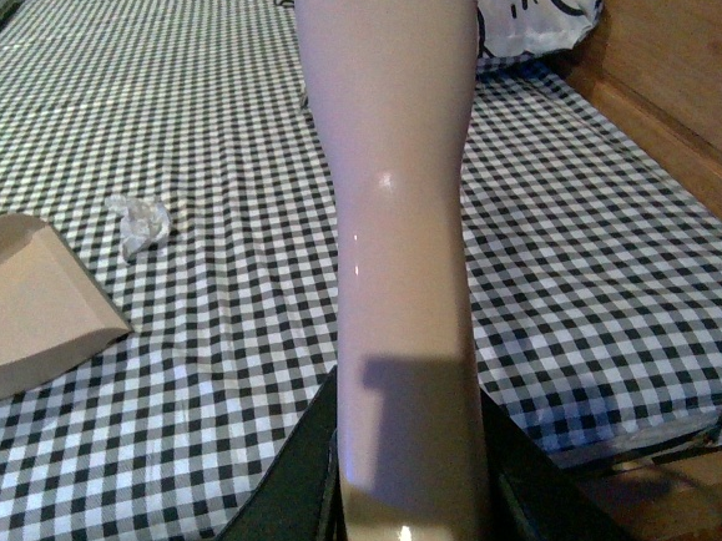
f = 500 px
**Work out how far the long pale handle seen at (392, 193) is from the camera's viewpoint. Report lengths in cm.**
8.6

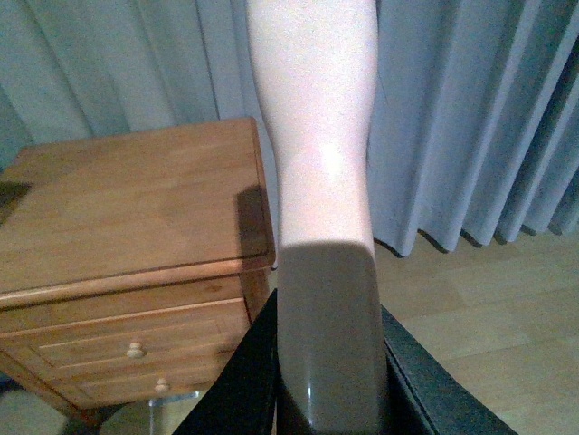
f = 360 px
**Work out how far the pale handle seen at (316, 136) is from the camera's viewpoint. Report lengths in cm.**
8.9

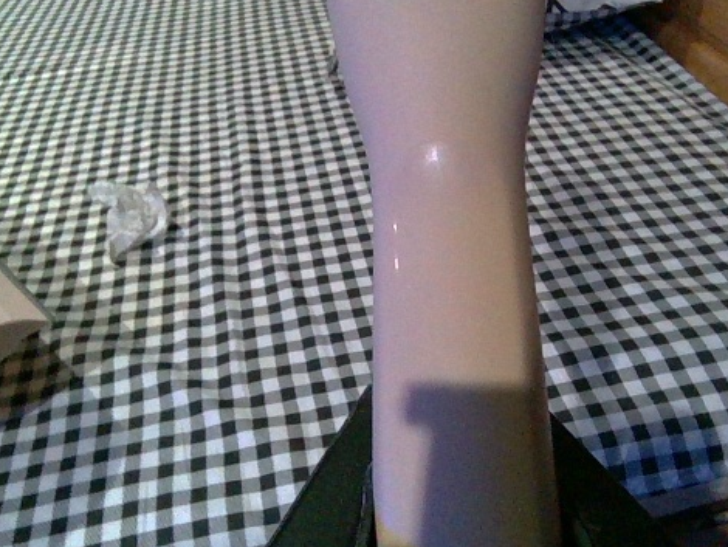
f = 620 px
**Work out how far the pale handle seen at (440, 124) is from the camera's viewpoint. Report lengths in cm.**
8.8

